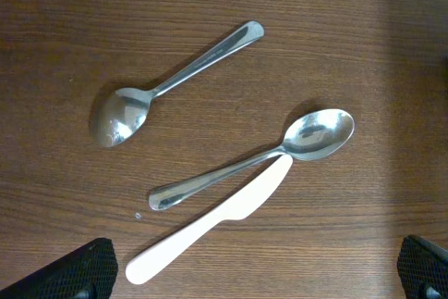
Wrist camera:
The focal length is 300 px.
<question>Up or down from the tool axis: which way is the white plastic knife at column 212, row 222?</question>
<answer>down</answer>
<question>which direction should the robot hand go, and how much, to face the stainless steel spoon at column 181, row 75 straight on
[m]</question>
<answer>left: 0.073, then up: 0.009</answer>
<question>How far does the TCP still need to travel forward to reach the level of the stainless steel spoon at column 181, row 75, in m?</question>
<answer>0.210</answer>
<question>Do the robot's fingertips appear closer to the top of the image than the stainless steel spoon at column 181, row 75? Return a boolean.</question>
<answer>false</answer>
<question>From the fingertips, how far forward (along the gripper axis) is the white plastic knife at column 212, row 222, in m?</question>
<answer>0.140</answer>
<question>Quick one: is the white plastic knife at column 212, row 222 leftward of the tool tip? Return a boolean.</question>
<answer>true</answer>
